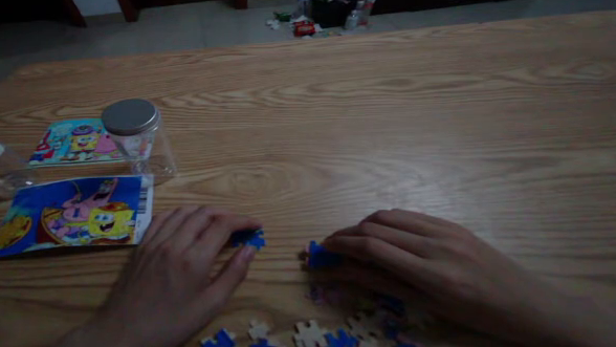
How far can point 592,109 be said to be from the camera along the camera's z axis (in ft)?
1.633

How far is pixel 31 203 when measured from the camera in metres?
0.312

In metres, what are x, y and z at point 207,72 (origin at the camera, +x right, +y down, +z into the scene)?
(-0.162, -0.220, 0.501)

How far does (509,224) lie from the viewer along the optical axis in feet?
1.254

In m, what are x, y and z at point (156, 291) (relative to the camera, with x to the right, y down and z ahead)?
(-0.112, 0.115, 0.251)

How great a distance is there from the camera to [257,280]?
31.5 cm

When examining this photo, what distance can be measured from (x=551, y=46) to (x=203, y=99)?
0.564 meters

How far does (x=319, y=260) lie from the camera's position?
321 millimetres

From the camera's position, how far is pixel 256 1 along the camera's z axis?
2.193 meters

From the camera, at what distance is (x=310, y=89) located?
48.8 centimetres

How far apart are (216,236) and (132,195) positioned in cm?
13.6

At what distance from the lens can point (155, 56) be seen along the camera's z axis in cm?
55.0

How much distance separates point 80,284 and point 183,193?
0.141 m

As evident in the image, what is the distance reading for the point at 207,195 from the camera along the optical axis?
36.0 centimetres

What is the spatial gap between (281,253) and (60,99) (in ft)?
1.473

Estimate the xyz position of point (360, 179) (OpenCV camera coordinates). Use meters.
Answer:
(0.053, 0.006, 0.393)
